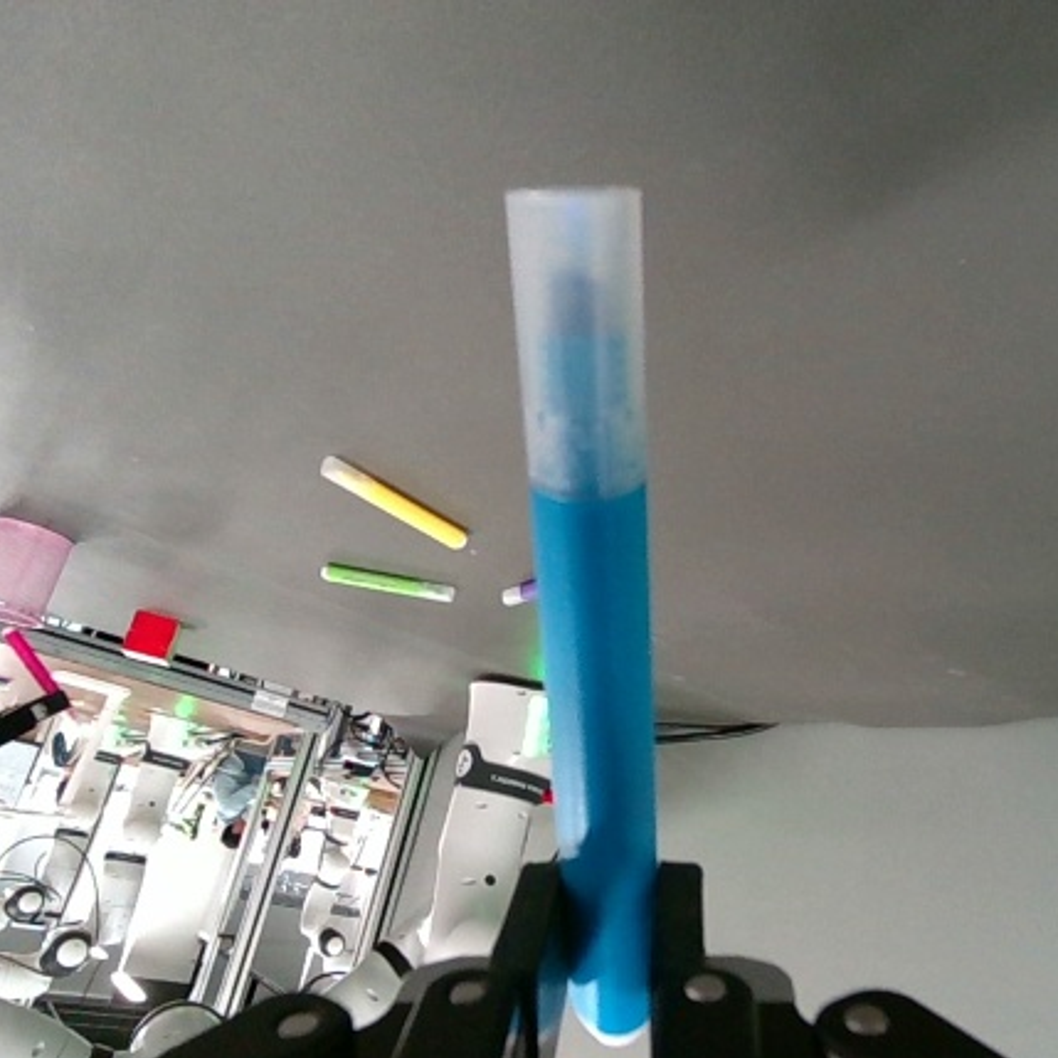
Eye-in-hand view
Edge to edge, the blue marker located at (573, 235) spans 15 mm.
